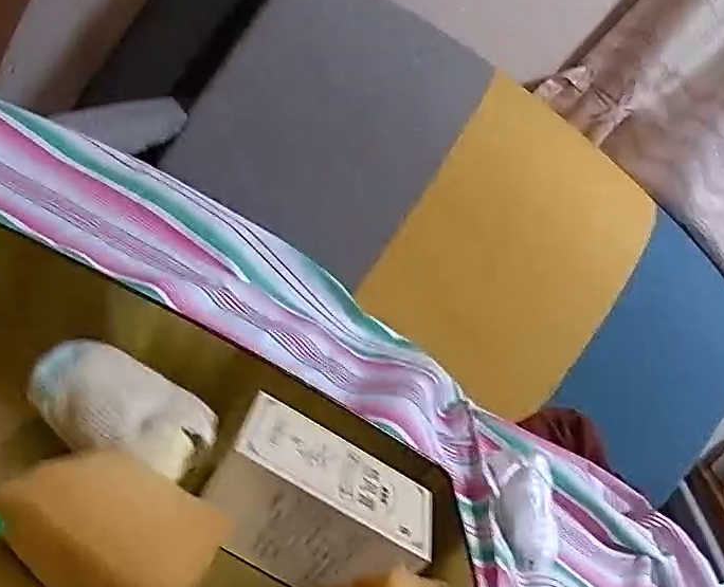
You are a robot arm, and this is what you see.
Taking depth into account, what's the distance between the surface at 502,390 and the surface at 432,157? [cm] 39.8
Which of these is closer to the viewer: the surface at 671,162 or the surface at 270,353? surface at 270,353
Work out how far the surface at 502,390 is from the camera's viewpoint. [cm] 108.4
